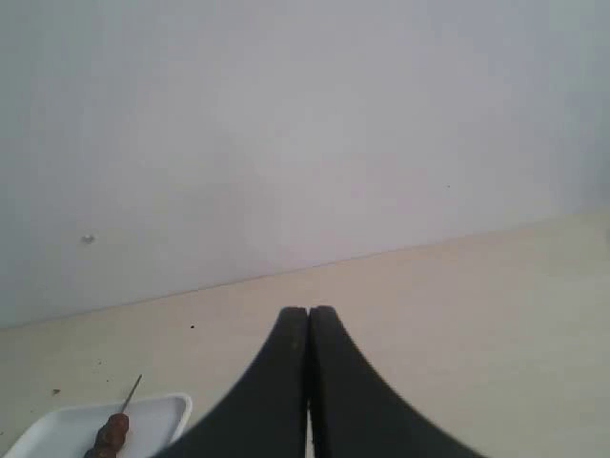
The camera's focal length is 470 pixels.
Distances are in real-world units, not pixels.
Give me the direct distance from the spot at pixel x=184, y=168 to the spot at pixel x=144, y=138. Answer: approximately 6.5 centimetres
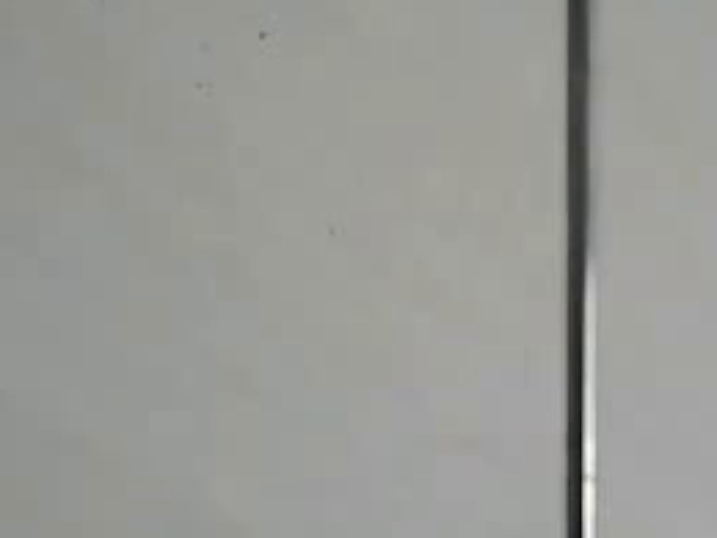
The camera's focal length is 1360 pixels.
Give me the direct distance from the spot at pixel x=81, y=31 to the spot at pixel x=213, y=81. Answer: approximately 2.6 centimetres
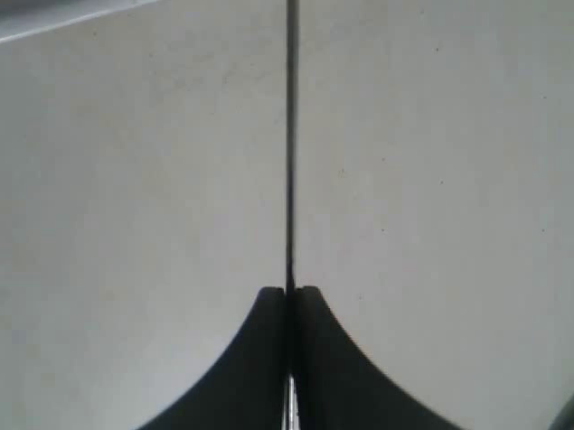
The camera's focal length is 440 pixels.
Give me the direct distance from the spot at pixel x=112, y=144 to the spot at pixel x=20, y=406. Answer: approximately 10.9 centimetres
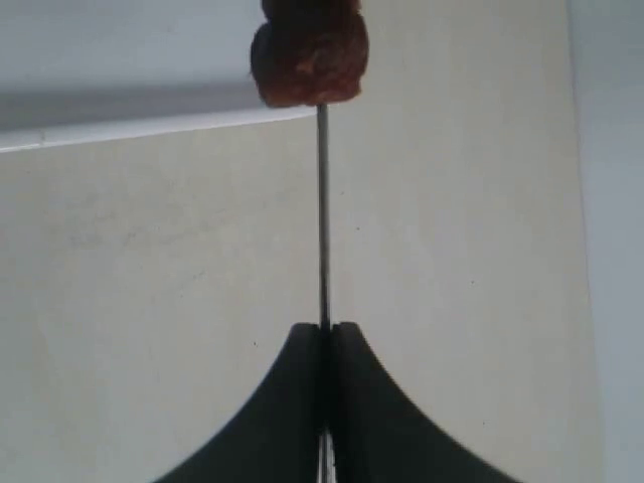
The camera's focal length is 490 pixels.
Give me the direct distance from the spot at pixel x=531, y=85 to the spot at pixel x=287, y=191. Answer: approximately 23.7 centimetres
